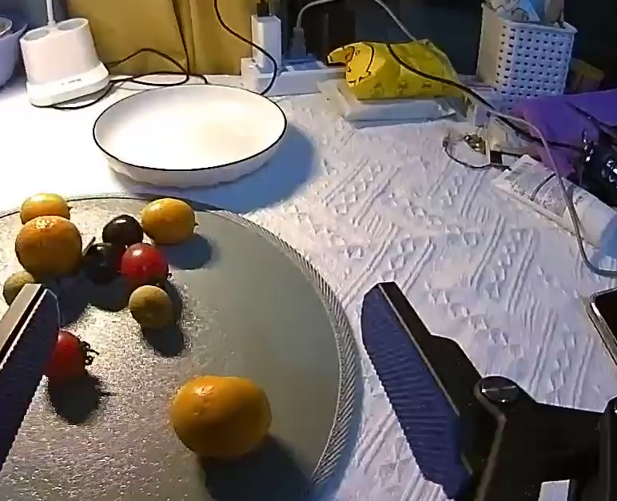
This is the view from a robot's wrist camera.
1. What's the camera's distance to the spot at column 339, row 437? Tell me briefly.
The spot at column 339, row 437 lies at roughly 23.8 cm from the camera.
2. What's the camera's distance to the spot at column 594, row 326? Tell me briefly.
The spot at column 594, row 326 lies at roughly 29.8 cm from the camera.
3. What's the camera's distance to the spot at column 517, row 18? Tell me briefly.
The spot at column 517, row 18 lies at roughly 48.3 cm from the camera.
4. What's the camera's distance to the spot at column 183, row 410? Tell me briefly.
The spot at column 183, row 410 lies at roughly 20.1 cm from the camera.
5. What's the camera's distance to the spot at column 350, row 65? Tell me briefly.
The spot at column 350, row 65 lies at roughly 51.2 cm from the camera.
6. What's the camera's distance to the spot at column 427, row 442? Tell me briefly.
The spot at column 427, row 442 lies at roughly 8.6 cm from the camera.
